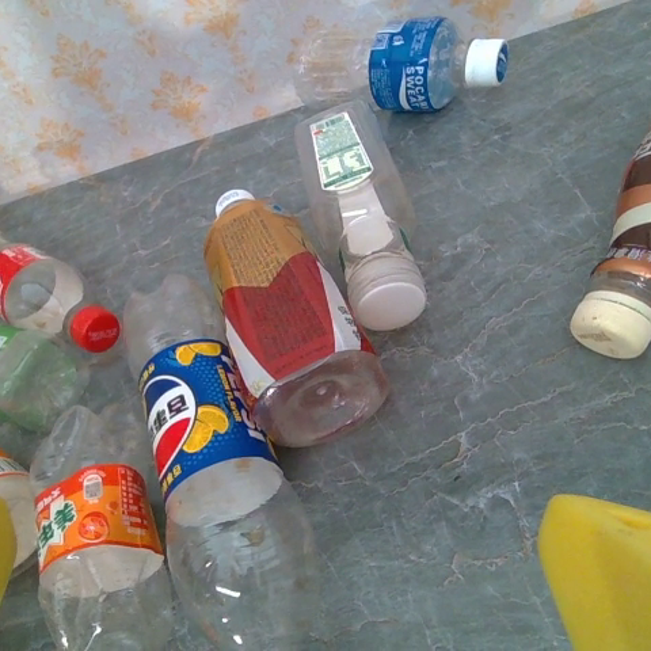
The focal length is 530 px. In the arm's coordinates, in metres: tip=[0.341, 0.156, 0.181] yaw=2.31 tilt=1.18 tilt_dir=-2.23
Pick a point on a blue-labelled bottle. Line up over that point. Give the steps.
Blue-labelled bottle: pixel (414, 64)
Going straight down, the gripper lands at: (433, 649)
Offset right in the picture: about 0.063 m, ignoring height (the point only appears left of the landing spot because of the viewpoint)
Offset up in the picture: about 0.342 m
Picture right, in the arm's axes = (cos(yaw), sin(yaw)) = (cos(2.31), sin(2.31)) = (-0.674, 0.739)
Picture up, in the arm's axes = (-sin(yaw), cos(yaw)) = (-0.739, -0.674)
Move = offset right * picture right + offset up * picture up = 0.063 * (-0.674, 0.739) + 0.342 * (-0.739, -0.674) = (-0.295, -0.184) m
Target = tip + move = (0.341, 0.156) + (-0.295, -0.184) = (0.046, -0.028) m
Length of the move = sqrt((-0.295)^2 + (-0.184)^2) = 0.348 m
Lined up before the move (within 0.02 m)? 0.348 >= 0.02, so no
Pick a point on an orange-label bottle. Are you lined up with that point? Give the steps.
Orange-label bottle: pixel (98, 507)
Going straight down, the gripper lands at: (433, 649)
Offset right in the picture: about -0.134 m
Offset up in the picture: about 0.057 m
Picture right, in the arm's axes = (cos(yaw), sin(yaw)) = (cos(2.31), sin(2.31)) = (-0.674, 0.739)
Picture up, in the arm's axes = (-sin(yaw), cos(yaw)) = (-0.739, -0.674)
Move = offset right * picture right + offset up * picture up = -0.134 * (-0.674, 0.739) + 0.057 * (-0.739, -0.674) = (0.048, -0.137) m
Target = tip + move = (0.341, 0.156) + (0.048, -0.137) = (0.389, 0.019) m
Length of the move = sqrt(0.048^2 + (-0.137)^2) = 0.145 m
Lined up (within 0.02 m)? 0.145 >= 0.02, so no
